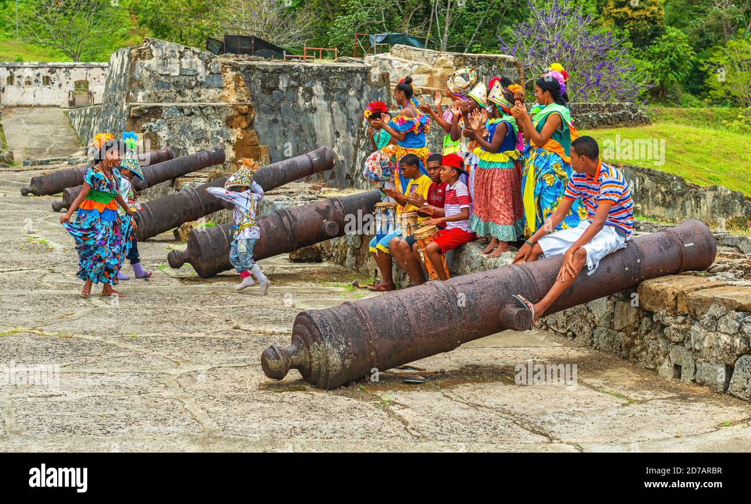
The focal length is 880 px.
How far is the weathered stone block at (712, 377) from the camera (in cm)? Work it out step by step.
Endpoints: (695, 377), (730, 377)
True size ≈ 18.7 cm
Size in pixels = 730 - 695 = 35 px
Depth = focal length × true size / size in pixels = 880 × 18.7 / 35 = 470.2 cm
